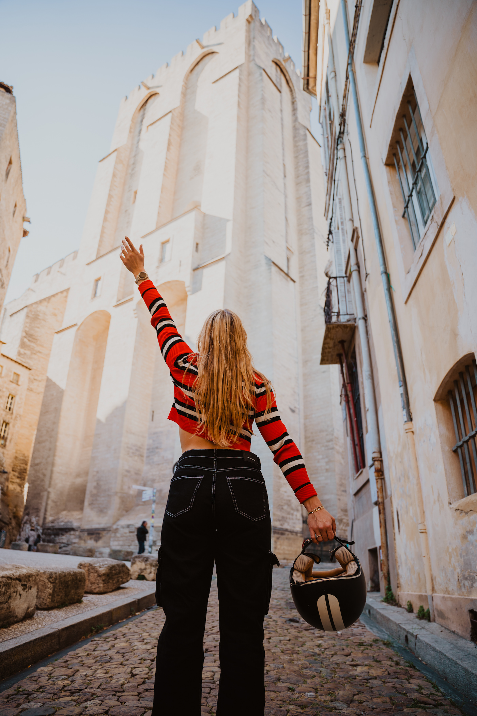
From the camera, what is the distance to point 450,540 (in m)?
4.07

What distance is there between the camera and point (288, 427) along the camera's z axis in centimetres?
1802

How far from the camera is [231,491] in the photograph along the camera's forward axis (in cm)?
170

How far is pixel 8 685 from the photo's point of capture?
2.72 metres

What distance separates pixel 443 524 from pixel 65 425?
69.0ft

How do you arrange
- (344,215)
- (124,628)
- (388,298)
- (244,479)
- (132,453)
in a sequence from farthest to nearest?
(132,453), (344,215), (388,298), (124,628), (244,479)

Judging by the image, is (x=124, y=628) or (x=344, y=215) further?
(x=344, y=215)

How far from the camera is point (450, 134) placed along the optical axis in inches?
157

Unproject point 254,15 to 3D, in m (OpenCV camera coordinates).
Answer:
(0.92, -20.43, 28.64)

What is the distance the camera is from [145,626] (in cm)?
483

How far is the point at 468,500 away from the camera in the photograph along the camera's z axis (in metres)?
3.75

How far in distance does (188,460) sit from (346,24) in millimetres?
9836

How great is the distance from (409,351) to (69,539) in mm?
18557

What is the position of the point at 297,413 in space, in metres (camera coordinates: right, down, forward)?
(2.40, 2.28, 19.66)

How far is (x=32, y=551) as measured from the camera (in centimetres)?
1628

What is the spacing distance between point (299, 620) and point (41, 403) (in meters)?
24.0

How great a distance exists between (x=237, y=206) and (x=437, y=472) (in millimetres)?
20124

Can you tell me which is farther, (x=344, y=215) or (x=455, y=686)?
(x=344, y=215)

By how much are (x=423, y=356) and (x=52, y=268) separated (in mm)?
34585

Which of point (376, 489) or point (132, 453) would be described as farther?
point (132, 453)

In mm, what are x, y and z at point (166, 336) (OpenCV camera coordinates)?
(-323, -98, 2150)

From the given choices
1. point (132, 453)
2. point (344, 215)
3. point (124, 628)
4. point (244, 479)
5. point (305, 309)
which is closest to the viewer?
point (244, 479)

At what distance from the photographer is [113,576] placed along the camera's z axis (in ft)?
20.2
